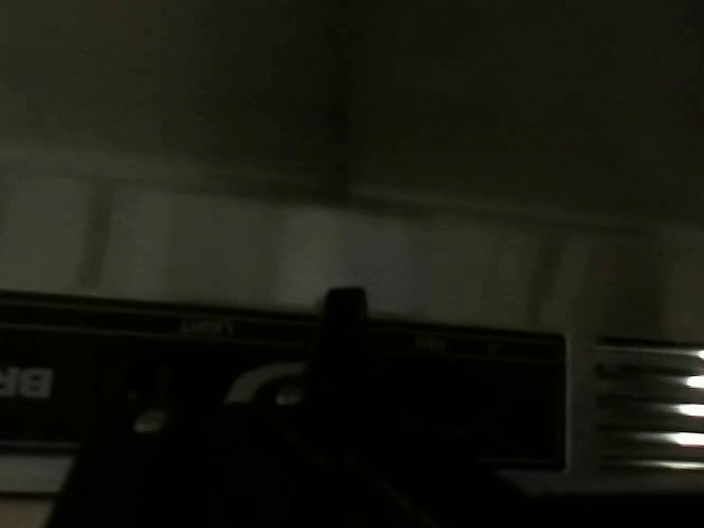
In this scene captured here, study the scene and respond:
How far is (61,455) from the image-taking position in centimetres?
15.2

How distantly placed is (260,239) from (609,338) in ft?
0.267

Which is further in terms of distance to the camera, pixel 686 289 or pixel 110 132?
pixel 686 289

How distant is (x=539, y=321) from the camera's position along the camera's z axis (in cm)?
17.1

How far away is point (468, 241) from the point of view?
17.1 cm

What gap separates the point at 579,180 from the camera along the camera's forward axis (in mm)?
165

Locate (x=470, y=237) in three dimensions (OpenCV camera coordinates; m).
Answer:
(0.027, -0.006, 0.171)

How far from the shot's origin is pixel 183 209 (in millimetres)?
163

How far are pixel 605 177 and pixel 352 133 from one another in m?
0.056

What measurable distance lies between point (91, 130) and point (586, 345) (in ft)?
0.373

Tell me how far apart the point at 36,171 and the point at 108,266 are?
2.3 cm

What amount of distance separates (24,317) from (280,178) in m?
0.056

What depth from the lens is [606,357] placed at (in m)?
0.172

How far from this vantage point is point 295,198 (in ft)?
0.545

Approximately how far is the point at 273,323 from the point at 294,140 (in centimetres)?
3.8

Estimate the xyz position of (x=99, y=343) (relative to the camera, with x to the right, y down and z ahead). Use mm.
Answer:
(-48, 15, 156)

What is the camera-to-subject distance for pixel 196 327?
0.523 ft

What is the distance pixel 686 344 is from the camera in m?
0.175

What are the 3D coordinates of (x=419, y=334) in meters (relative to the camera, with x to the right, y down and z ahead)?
(0.015, 0.015, 0.166)
